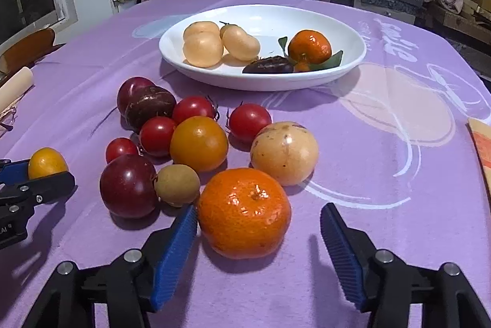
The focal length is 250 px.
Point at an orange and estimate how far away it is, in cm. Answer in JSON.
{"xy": [245, 211], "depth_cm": 10.8}
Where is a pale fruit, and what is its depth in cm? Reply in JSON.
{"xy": [284, 149], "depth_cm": 14.7}
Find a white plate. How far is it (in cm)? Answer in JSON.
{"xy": [269, 23], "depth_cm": 36.4}
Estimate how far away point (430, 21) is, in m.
0.98
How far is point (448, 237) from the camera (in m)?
0.13
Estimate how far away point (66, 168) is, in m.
0.15
